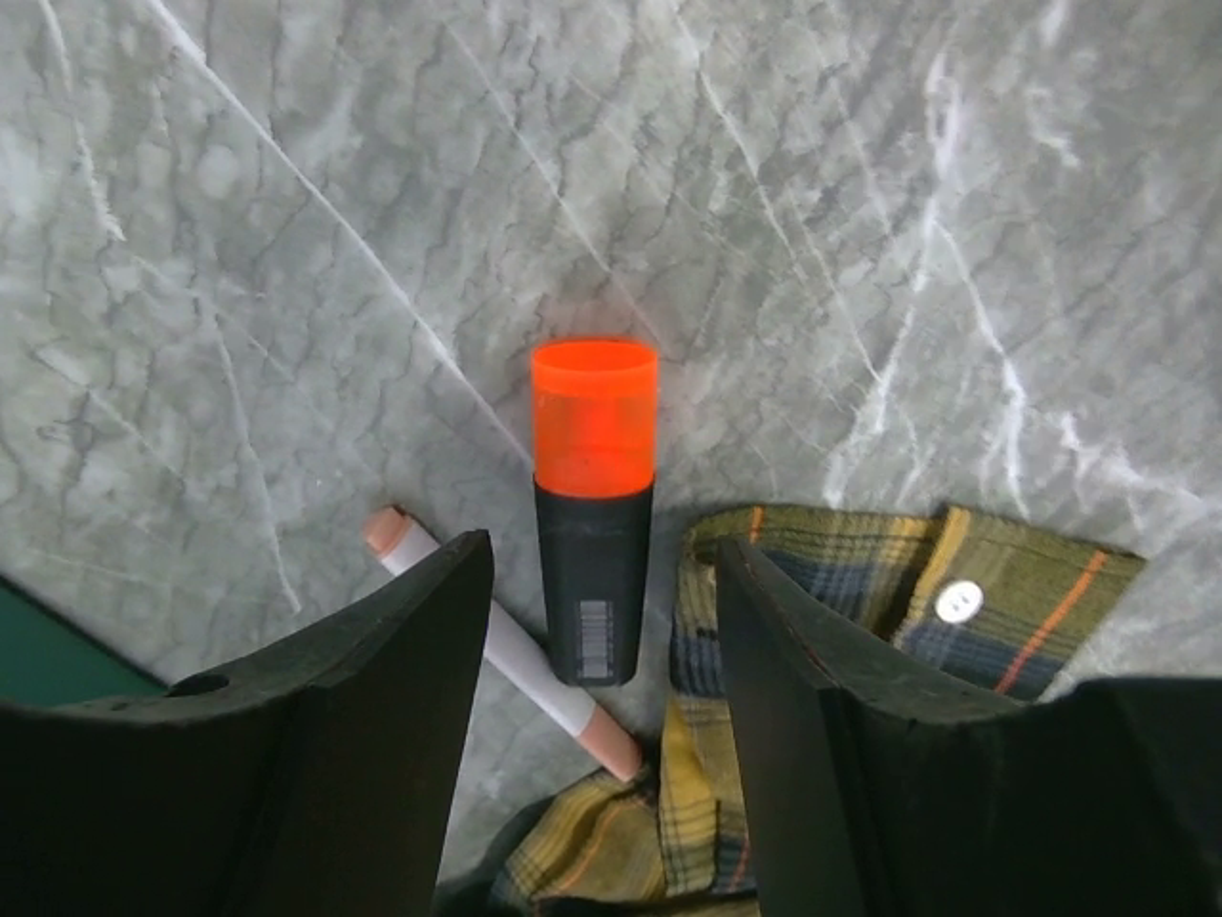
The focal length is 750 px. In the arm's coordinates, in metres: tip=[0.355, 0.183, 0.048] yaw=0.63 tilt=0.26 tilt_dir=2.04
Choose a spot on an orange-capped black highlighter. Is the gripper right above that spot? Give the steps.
Orange-capped black highlighter: at (594, 516)
Spot straight below the gripper: (598, 495)
Offset right in the picture ≈ -0.001 m
Offset up in the picture ≈ -0.007 m
Picture right, in the arm's axes = (cos(yaw), sin(yaw)) = (cos(0.63), sin(0.63)) = (0.808, 0.589)
Picture up, in the arm's axes = (-sin(yaw), cos(yaw)) = (-0.589, 0.808)
Move = offset right × picture right + offset up × picture up = -0.001 × (0.808, 0.589) + (-0.007) × (-0.589, 0.808) = (0.003, -0.006) m
Target = tip + move = (0.355, 0.183) + (0.003, -0.006) = (0.358, 0.177) m
Length of the move = √(0.003² + (-0.006)²) = 0.007 m
Lined up (within 0.02 m)? 0.007 < 0.02, so yes
